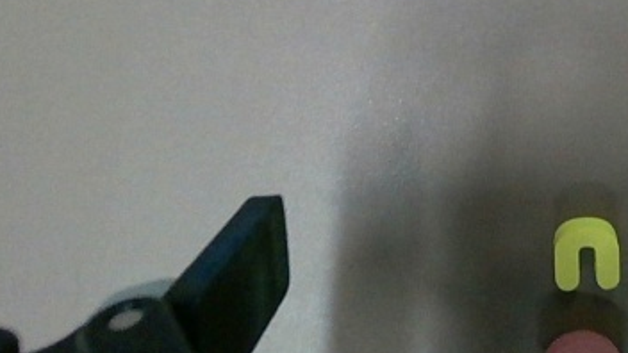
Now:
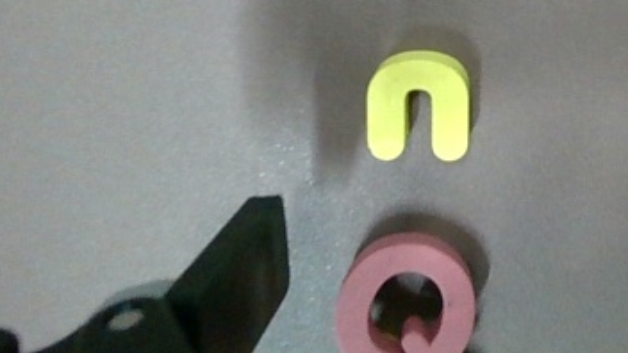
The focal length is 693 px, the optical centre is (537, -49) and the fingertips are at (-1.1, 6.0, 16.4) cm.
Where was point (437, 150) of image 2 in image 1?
[600, 283]
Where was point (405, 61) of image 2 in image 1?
[579, 230]
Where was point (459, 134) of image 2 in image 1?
[614, 272]
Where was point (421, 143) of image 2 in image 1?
[589, 279]
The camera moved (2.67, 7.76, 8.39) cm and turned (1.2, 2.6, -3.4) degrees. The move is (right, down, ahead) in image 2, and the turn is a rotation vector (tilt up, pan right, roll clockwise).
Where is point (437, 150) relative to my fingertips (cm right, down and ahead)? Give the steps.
Match in image 1: (600, 283)
Lens distortion: small
With the camera's turn undone = (600, 283) rotated by (-1.2, -2.6, 3.4) degrees = (549, 302)
Shift in y = 302 − 150 = 152 px
Pixels from centre = 302 − (-49) = 351 px
Depth = (focal length × move down − pixels from centre × move ahead) / shift = (693 × 7.76 − 351 × 8.39) / 152 = (5377.68 − 2944.89) / 152 = 2432.79 / 152 = 16.0 cm
Right of the camera = (x − centre x) × depth / focal length = (437 − 537) × 16.0 / 693 = -2.3 cm
Down from the camera = (y − centre y) × depth / focal length = (150 − (-49)) × 16.0 / 693 = 4.6 cm
From the fingertips = (right, down, depth) − fingertips = (-2.3, 4.6, 16.0) − (-1.1, 6.0, 16.4) = (-1.2, -1.4, -0.4) cm
Between the fingers? maybe
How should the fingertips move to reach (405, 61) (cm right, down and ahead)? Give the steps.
Match in image 1: (579, 230)
Lens distortion: small
With the camera's turn undone = (579, 230) rotated by (-1.2, -2.6, 3.4) degrees = (531, 248)
Shift in y = 248 − 61 = 187 px
Pixels from centre = 248 − (-49) = 297 px
Depth = (focal length × move down − pixels from centre × move ahead) / shift = (693 × 7.76 − 297 × 8.39) / 187 = (5377.68 − 2491.83) / 187 = 2885.85 / 187 = 15.4 cm
Right of the camera = (x − centre x) × depth / focal length = (405 − 537) × 15.4 / 693 = -2.9 cm
Down from the camera = (y − centre y) × depth / focal length = (61 − (-49)) × 15.4 / 693 = 2.4 cm
From the fingertips = (right, down, depth) − fingertips = (-2.9, 2.4, 15.4) − (-1.1, 6.0, 16.4) = (-1.8, -3.6, -1.0) cm
Between the fingers? no
